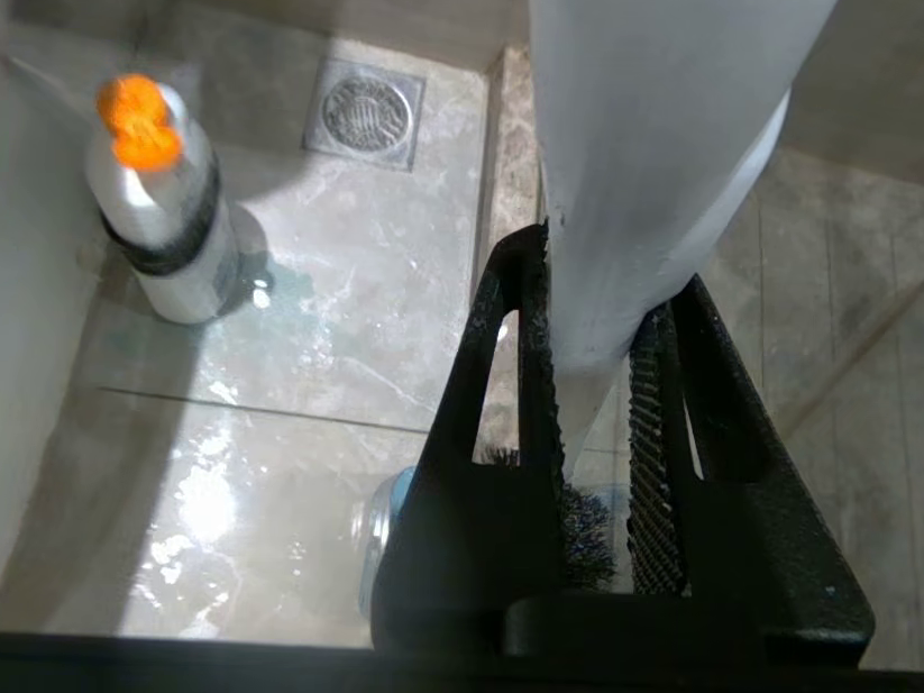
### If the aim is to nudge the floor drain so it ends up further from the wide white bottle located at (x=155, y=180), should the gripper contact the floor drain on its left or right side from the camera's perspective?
left

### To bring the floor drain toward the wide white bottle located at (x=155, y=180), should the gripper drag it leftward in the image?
yes

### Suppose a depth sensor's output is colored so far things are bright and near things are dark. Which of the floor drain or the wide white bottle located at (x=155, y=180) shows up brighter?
the floor drain

